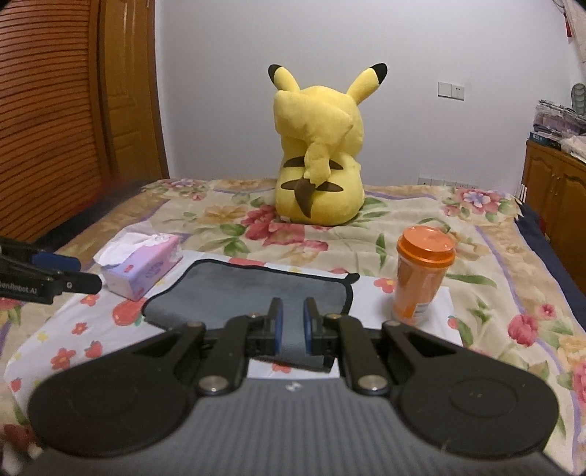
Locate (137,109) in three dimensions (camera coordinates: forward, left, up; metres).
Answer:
(1.496, 1.103, 0.913)

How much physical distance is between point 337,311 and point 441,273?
16.3 cm

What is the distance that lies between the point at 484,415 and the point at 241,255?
595mm

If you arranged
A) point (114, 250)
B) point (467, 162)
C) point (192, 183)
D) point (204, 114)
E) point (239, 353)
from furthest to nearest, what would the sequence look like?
point (204, 114) → point (467, 162) → point (192, 183) → point (114, 250) → point (239, 353)

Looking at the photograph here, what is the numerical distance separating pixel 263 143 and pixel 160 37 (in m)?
1.243

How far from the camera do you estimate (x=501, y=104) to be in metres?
1.162

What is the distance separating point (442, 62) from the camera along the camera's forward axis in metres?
1.170

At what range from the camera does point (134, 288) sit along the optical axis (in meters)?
0.417

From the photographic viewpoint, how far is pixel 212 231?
2.324ft

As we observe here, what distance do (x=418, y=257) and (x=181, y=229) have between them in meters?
0.640

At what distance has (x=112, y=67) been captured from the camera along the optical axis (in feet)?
3.818

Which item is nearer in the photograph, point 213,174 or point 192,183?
point 192,183

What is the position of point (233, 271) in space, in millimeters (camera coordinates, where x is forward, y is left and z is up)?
(497, 116, -58)

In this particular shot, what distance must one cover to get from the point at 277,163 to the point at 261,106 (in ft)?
1.308

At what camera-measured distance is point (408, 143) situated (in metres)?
1.484

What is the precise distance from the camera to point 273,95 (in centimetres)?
153.4

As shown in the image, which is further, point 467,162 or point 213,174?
point 213,174

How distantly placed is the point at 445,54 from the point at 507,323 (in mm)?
1557

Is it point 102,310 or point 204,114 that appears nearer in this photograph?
point 102,310

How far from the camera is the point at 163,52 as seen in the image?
1.490m

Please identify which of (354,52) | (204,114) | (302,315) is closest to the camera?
(302,315)

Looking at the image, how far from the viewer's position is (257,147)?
5.682ft

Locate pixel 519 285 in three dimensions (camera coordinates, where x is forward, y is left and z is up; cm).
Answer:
(44.1, -49.6, -9.9)
